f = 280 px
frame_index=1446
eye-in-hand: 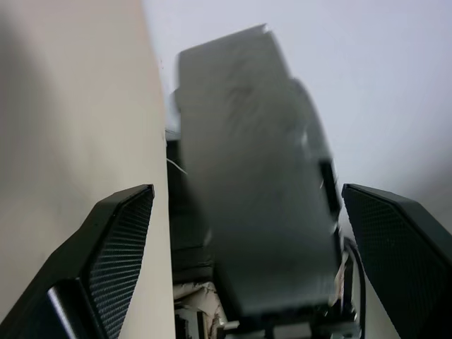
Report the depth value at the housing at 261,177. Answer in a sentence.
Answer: From where the picture was taken, the housing at 261,177 is about 3.6 inches away.
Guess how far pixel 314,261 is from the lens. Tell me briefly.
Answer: Pixel 314,261 has a depth from the camera of 3.6 inches.
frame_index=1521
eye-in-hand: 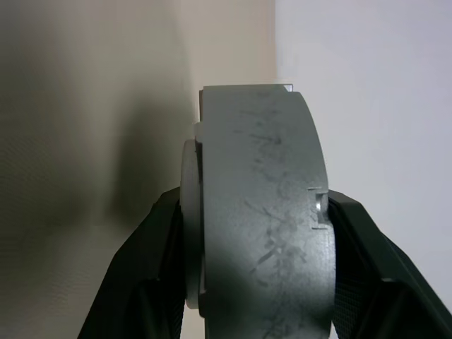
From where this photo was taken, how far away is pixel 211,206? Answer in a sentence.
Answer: In this image, the depth of pixel 211,206 is roughly 2.5 inches.
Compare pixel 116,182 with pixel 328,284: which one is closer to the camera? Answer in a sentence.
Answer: Comparing how far pixel 116,182 and pixel 328,284 are from the camera, the nearer is pixel 328,284.
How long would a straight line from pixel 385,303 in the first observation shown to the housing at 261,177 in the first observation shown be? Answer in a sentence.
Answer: Measured in 3D, the distance from pixel 385,303 in the first observation shown to the housing at 261,177 in the first observation shown is 1.9 inches.
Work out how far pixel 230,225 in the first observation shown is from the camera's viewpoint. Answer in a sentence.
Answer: Along the camera's viewing axis, pixel 230,225 in the first observation shown is 3.6 inches out.
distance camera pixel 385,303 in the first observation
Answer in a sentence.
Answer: From the lens, pixel 385,303 in the first observation is about 2.9 inches away.
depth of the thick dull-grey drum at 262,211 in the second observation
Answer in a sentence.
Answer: The camera depth at the thick dull-grey drum at 262,211 in the second observation is 2.5 inches.
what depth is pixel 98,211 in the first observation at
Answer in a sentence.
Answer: From the lens, pixel 98,211 in the first observation is about 2.9 inches away.
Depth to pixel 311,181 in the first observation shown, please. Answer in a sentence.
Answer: From the lens, pixel 311,181 in the first observation shown is about 3.6 inches away.
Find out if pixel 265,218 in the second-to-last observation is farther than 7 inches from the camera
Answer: No.
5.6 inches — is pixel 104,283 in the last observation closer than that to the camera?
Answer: Yes.
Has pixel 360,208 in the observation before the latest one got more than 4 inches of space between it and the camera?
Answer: No.
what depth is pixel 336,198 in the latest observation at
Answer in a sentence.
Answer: By my estimate, pixel 336,198 in the latest observation is 3.1 inches from the camera.
